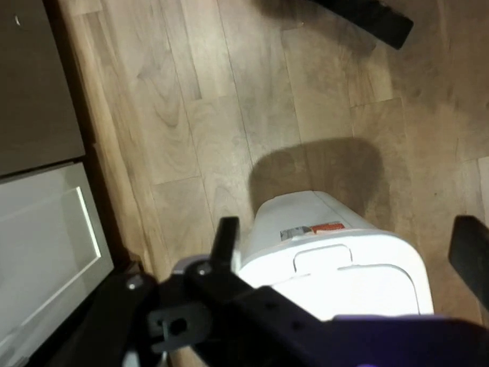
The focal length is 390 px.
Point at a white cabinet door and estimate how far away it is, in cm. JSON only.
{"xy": [21, 257], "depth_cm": 71.3}
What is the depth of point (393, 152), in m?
1.16
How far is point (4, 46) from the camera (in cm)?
78.2
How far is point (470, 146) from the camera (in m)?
1.16
